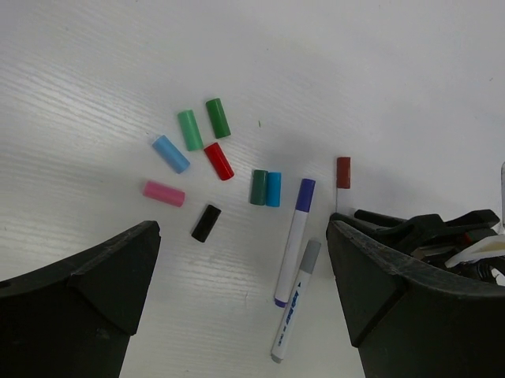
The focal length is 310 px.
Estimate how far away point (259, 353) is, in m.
0.292
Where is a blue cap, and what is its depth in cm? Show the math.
Location: (162, 145)
Opposite edges: (157, 139), (184, 169)
Size in the image = √((184 − 157)² + (169 − 139)²) = 40 px
Actual size ≈ 2.9 cm
Distance = focal length × actual size / size in the image = 310 × 2.9 / 40 = 22.5 cm
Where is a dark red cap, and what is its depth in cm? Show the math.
Location: (215, 153)
Opposite edges: (210, 145), (229, 178)
Size in the image = √((229 − 210)² + (178 − 145)²) = 38 px
Actual size ≈ 3.1 cm
Distance = focal length × actual size / size in the image = 310 × 3.1 / 38 = 25.3 cm
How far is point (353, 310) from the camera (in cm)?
11.4
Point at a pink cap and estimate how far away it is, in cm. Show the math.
Location: (155, 190)
Opposite edges: (144, 187), (184, 200)
Size in the image = √((184 − 144)² + (200 − 187)²) = 42 px
Actual size ≈ 3.1 cm
Distance = focal length × actual size / size in the image = 310 × 3.1 / 42 = 22.9 cm
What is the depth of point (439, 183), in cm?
35.2
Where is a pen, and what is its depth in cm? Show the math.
Location: (312, 248)
Opposite edges: (275, 361), (315, 240)
Size in the image = √((315 − 275)² + (361 − 240)²) = 127 px
Actual size ≈ 12.6 cm
Distance = focal length × actual size / size in the image = 310 × 12.6 / 127 = 30.8 cm
